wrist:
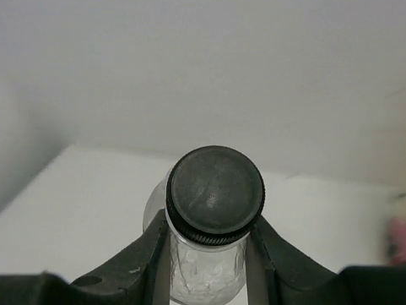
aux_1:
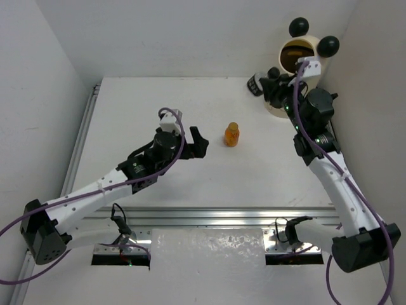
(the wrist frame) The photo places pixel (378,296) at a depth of 1.3 inches.
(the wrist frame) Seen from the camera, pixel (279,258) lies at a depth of 3.5 inches.
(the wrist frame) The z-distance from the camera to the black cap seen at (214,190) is 3.8 inches.
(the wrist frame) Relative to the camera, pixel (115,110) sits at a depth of 32.7 inches.
